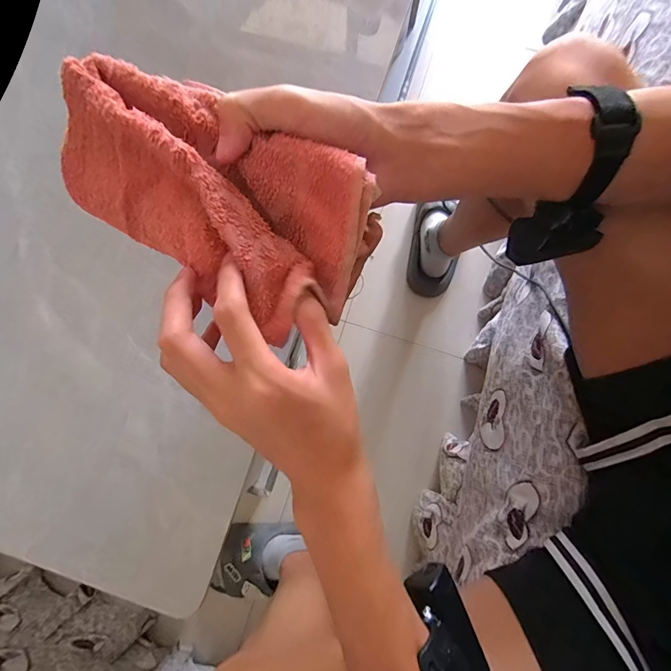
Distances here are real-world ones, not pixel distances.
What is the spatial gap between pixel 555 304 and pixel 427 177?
34.1cm

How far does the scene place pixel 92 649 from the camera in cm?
60.1

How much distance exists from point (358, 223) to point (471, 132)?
3.66 inches

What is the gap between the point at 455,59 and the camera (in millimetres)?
1429

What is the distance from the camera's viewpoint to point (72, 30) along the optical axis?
0.38 meters

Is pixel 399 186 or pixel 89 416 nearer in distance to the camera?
pixel 399 186

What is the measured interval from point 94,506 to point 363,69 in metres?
0.71

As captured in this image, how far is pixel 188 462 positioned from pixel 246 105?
10.73 inches

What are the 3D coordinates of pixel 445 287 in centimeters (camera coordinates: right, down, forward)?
(23.4, -10.3, 79.5)

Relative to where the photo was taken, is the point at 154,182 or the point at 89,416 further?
the point at 89,416

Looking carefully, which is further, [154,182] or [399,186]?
[399,186]

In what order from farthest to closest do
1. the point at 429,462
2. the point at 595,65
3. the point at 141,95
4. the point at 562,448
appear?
1. the point at 429,462
2. the point at 562,448
3. the point at 595,65
4. the point at 141,95

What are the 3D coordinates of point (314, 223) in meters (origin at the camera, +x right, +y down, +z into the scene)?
(-0.013, -0.067, 0.223)

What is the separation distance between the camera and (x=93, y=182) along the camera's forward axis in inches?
8.85

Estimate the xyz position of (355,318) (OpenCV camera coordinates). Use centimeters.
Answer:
(4.3, -3.8, 81.6)

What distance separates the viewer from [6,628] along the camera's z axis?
587 millimetres

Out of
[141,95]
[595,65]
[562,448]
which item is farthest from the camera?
[562,448]

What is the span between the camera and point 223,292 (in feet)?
0.63

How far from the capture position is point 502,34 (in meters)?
1.27

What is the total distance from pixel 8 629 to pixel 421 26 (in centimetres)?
134.8

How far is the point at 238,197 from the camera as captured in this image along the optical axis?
21.6 cm

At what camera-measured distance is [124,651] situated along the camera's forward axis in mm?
621

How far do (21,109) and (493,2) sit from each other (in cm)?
158.9
